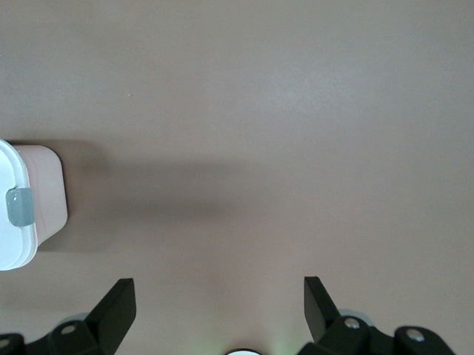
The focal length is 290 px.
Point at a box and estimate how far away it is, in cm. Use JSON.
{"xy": [29, 207], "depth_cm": 48.0}
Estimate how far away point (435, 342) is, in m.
0.092
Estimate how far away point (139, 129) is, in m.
0.593
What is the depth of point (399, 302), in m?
0.638
